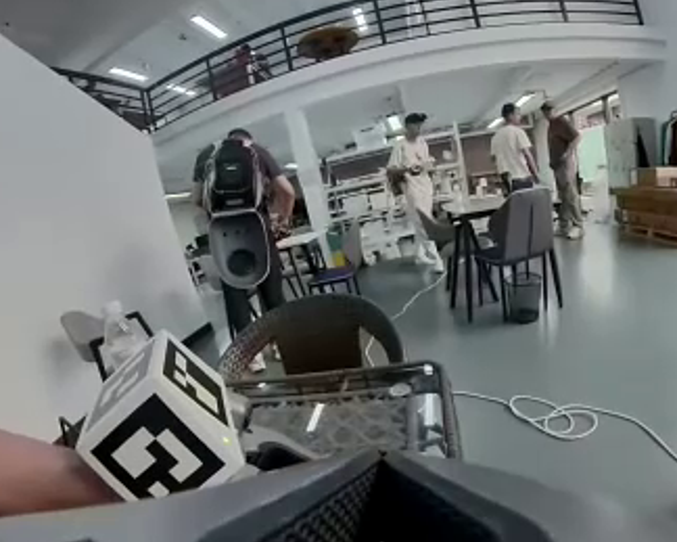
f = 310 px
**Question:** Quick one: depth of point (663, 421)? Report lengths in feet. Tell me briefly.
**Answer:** Close to 2.3 ft.

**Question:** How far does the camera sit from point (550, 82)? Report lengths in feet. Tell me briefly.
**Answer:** Close to 14.3 ft.

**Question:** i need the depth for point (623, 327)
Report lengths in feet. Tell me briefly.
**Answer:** Roughly 4.3 ft from the viewpoint.

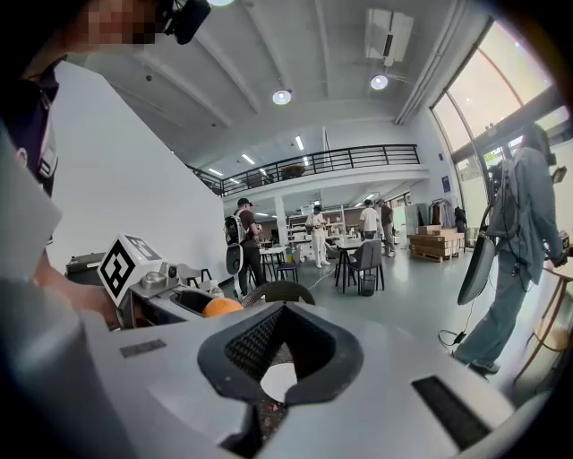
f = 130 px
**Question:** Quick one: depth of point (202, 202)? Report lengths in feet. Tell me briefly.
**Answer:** Close to 8.0 ft.

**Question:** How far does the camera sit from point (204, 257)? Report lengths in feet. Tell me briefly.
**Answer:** Close to 7.4 ft.

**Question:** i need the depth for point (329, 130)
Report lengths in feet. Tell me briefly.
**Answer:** Roughly 13.8 ft from the viewpoint.

